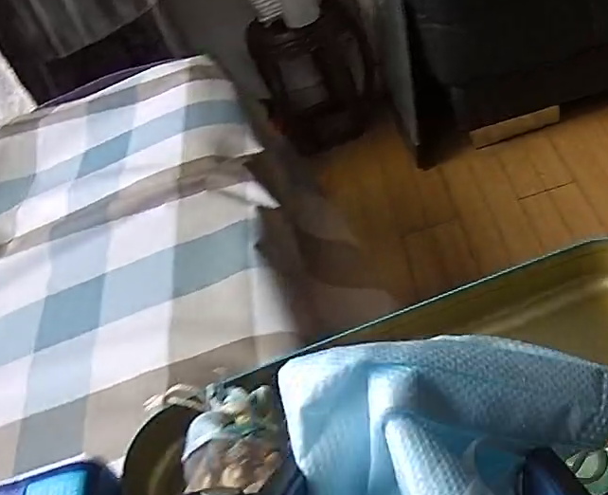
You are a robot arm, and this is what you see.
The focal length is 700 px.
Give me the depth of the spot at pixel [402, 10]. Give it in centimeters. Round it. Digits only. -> 103
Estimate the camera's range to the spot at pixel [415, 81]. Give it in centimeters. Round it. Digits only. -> 109
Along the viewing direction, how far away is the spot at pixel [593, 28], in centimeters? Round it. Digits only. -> 99
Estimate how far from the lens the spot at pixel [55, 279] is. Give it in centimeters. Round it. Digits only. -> 58
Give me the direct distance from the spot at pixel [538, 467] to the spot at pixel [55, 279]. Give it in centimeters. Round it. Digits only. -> 54
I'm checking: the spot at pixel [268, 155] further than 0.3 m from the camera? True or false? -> true
